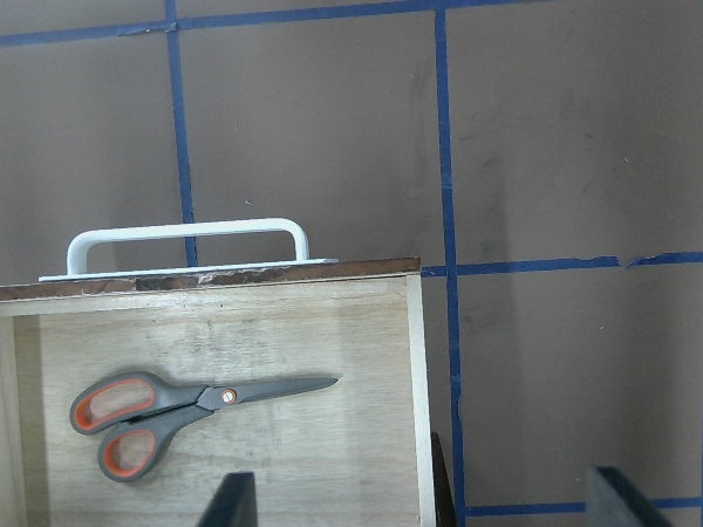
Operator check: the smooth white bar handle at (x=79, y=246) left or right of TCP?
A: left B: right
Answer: A
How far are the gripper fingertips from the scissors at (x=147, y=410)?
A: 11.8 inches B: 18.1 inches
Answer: A
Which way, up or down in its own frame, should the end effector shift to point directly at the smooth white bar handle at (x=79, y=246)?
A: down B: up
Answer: B
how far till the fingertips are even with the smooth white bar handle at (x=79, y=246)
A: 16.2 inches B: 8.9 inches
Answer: B
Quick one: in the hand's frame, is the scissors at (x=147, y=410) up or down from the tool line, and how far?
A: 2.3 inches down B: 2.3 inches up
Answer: A
